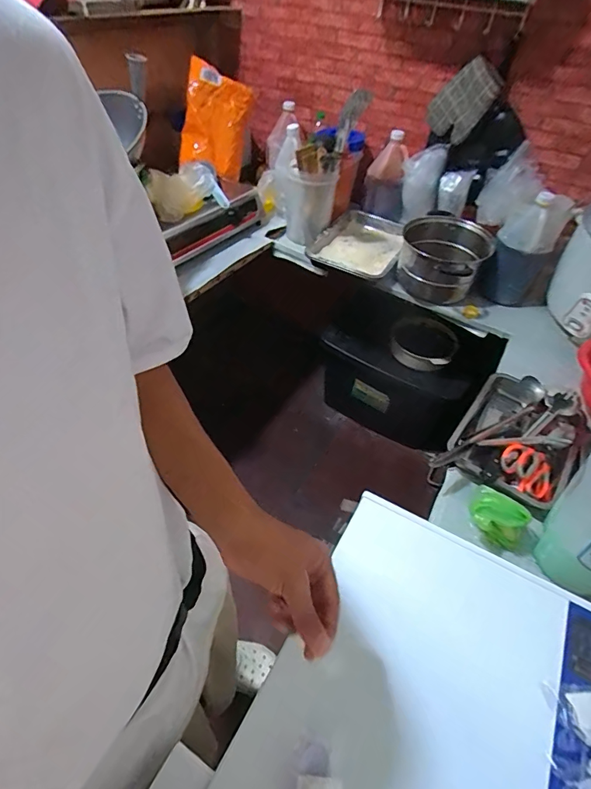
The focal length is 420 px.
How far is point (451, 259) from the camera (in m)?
1.154
